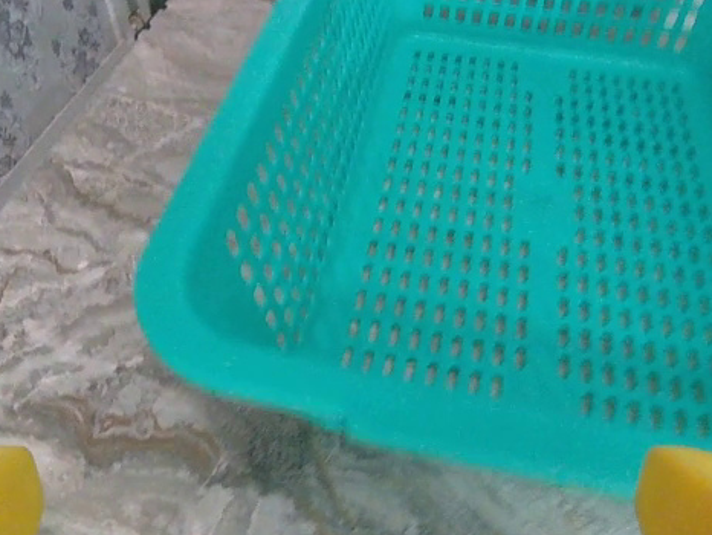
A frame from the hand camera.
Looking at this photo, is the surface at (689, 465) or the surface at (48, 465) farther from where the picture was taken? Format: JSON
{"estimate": "surface at (48, 465)"}
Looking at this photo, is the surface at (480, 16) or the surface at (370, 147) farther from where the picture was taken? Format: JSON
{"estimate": "surface at (480, 16)"}
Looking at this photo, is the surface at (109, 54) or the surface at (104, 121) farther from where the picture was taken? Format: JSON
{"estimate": "surface at (109, 54)"}
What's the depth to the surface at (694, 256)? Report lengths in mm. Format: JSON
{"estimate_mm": 297}
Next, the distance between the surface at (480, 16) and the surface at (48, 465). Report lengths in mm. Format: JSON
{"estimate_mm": 354}
